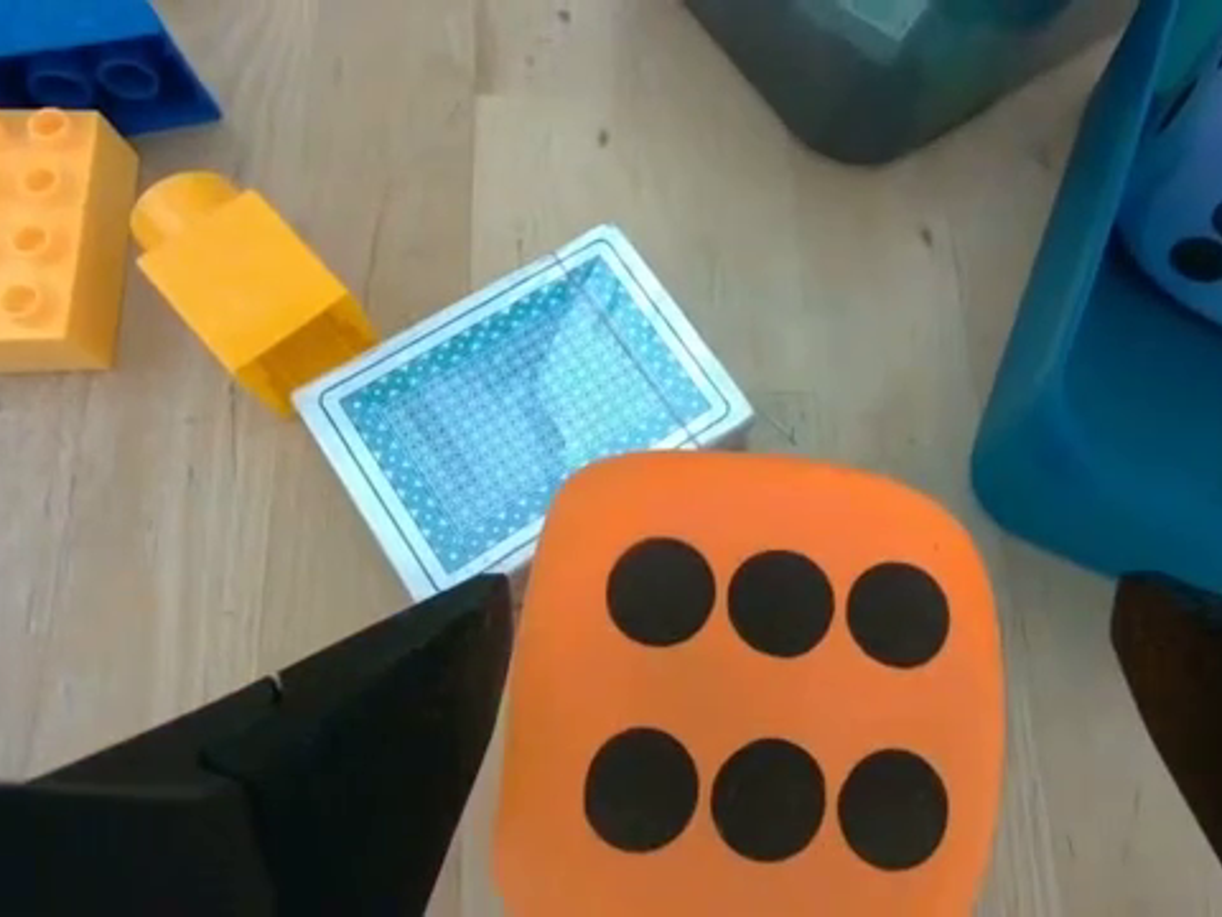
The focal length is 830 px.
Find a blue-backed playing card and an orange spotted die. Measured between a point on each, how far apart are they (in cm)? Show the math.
Blue-backed playing card: pixel (561, 373), depth ≈ 20.3 cm
Orange spotted die: pixel (754, 755), depth ≈ 12.2 cm
Offset in the image plane ≈ 7.9 cm
Depth offset = 20.3 - 12.2 = 8.1 cm
Distance = sqrt(offset in the image plane^2 + depth offset^2) = sqrt(7.9^2 + 8.1^2) = 11.3 cm
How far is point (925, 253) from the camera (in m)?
0.246
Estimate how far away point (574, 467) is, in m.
0.196
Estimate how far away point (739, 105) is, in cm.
25.4
